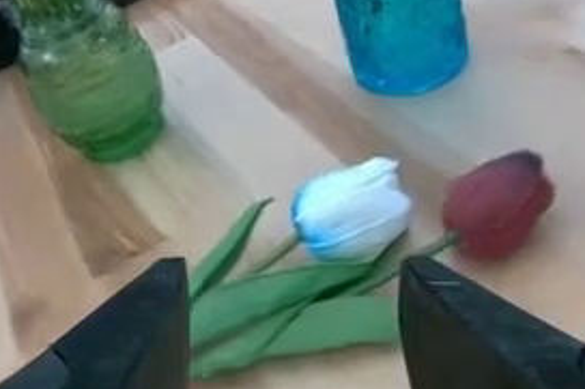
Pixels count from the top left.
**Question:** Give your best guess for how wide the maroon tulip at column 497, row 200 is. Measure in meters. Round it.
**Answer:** 0.04m

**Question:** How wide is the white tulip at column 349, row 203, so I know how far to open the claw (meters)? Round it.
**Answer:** 0.05m

